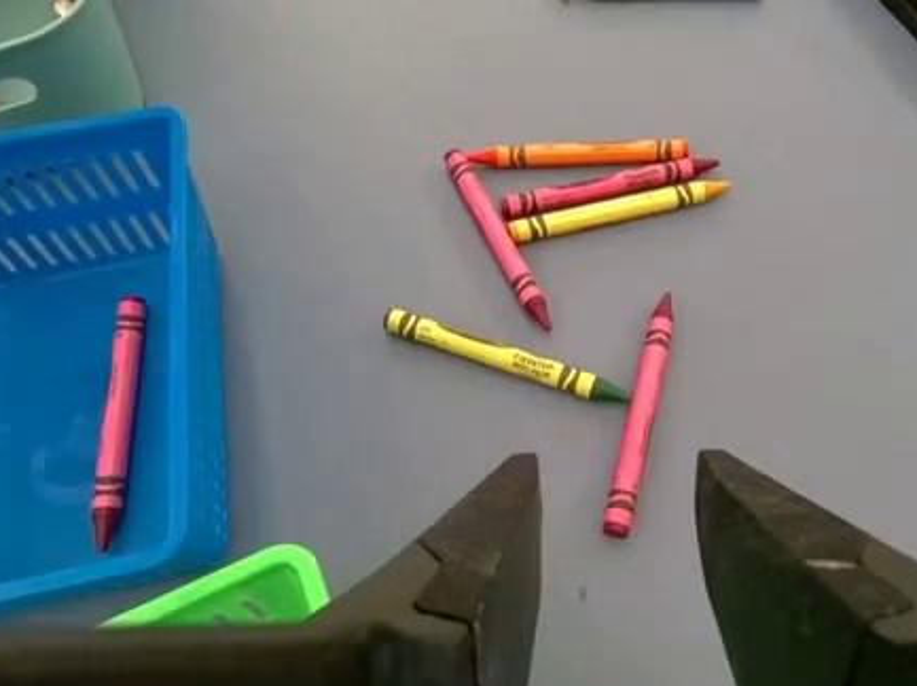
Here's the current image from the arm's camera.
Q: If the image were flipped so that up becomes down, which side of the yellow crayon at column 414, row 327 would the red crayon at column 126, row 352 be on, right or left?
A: left
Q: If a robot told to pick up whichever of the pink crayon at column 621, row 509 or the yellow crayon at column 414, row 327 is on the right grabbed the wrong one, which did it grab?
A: the yellow crayon
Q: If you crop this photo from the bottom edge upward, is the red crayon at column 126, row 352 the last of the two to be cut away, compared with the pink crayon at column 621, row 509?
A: yes
